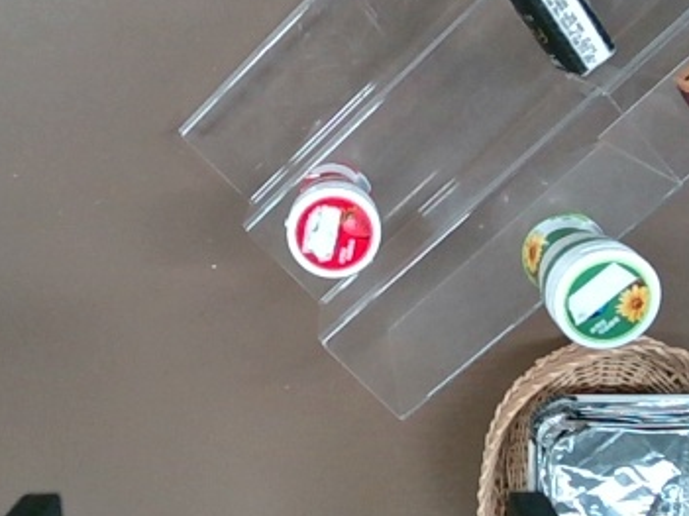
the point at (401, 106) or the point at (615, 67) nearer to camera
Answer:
Looking at the point at (401, 106) and the point at (615, 67), the camera sits closer to the point at (615, 67).
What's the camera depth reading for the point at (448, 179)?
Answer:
Seen from the camera, the point at (448, 179) lies at a depth of 599 millimetres.
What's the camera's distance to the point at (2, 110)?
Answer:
The depth of the point at (2, 110) is 582 millimetres.
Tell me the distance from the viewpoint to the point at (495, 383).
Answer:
From the viewpoint of this photo, the point at (495, 383) is 659 millimetres away.
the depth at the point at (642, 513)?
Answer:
The distance from the camera to the point at (642, 513) is 610 millimetres.
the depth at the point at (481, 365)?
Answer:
The camera sees the point at (481, 365) at a depth of 652 millimetres.
